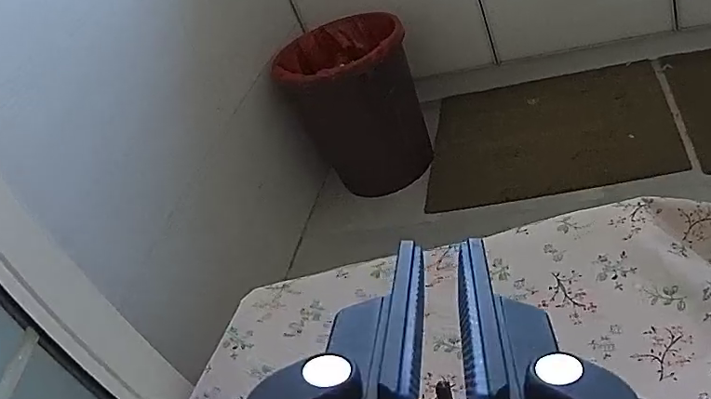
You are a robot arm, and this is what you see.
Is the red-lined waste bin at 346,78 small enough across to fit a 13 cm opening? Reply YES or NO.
NO
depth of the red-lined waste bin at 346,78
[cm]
97 cm
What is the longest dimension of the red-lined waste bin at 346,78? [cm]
37 cm
